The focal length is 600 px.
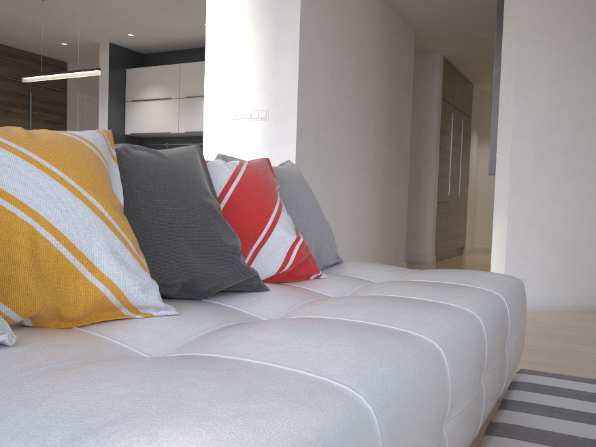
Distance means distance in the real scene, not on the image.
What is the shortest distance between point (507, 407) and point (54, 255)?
158cm

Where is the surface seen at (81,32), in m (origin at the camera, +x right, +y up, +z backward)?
(-2.41, 2.13, -6.75)

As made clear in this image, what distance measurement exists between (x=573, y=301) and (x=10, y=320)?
3.94m

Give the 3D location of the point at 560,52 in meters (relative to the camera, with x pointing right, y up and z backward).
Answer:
(1.73, 1.13, -4.04)

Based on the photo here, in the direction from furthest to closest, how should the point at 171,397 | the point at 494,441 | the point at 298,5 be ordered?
the point at 298,5, the point at 494,441, the point at 171,397

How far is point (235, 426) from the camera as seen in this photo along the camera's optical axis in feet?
2.14

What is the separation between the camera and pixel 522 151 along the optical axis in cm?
398

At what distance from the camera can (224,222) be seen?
1.55 m

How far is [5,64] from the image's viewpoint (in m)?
7.40

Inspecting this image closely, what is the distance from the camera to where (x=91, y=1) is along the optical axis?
18.5ft

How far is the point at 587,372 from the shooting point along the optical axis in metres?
2.56

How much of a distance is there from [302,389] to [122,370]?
9.7 inches

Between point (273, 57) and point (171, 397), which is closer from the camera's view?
point (171, 397)

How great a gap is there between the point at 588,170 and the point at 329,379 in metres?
3.84

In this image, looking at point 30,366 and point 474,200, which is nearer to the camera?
point 30,366

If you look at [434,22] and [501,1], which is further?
[434,22]

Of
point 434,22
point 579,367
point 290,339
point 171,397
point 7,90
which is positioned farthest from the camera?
point 7,90

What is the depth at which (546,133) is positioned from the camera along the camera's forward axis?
403 centimetres

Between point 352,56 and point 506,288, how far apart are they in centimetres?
309

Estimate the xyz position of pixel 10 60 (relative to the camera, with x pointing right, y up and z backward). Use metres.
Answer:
(-3.56, 2.02, -7.47)

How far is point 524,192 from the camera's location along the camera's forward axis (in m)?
4.00

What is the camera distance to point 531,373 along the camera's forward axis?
245 cm

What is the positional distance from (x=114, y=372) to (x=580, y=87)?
13.4 feet
